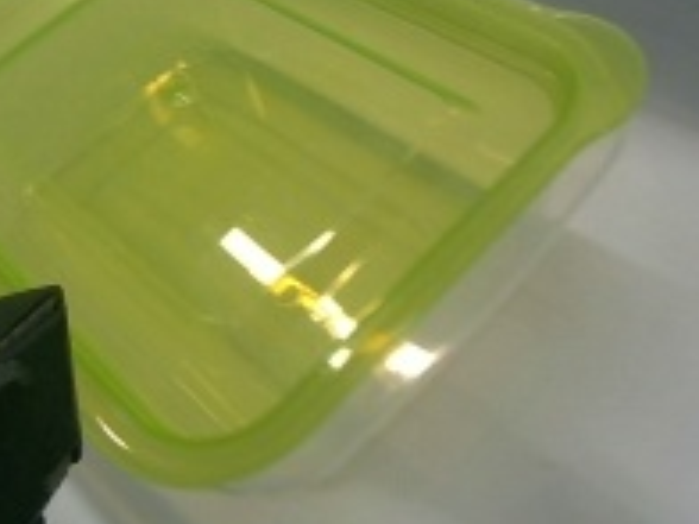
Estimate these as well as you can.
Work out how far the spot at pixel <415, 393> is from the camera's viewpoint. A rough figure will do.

0.17 metres

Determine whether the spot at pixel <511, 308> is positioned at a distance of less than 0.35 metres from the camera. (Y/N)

Y

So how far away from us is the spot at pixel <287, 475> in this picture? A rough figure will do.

0.16 metres

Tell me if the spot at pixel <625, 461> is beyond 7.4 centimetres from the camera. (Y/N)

Y

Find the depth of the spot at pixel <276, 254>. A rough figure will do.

0.19 metres

